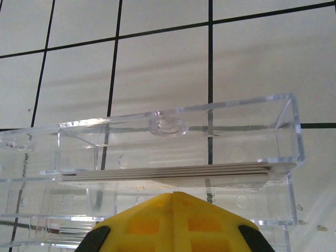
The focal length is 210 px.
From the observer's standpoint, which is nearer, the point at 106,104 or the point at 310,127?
the point at 310,127

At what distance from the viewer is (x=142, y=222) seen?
70 mm

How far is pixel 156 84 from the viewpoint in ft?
0.646

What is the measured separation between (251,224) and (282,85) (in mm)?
136

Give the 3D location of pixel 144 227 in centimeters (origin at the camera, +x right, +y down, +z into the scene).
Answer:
(-0.8, 3.3, 7.0)

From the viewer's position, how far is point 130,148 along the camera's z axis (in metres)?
0.193

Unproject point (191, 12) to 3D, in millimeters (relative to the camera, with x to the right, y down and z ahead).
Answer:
(23, -113, 201)

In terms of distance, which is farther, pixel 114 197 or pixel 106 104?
pixel 106 104

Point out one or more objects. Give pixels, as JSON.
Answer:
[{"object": "clear compartment box", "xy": [286, 126]}, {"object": "credit cards", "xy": [168, 172]}]

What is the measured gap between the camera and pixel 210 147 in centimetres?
16.7

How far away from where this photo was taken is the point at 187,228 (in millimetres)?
63

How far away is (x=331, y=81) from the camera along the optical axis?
6.05 inches

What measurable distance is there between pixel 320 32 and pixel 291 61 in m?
0.031

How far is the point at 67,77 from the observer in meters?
0.232

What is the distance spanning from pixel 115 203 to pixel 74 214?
4.5 cm

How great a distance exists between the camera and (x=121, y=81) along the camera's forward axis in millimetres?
209

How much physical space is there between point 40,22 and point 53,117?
13.6 centimetres

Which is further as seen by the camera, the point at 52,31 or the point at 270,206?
the point at 52,31
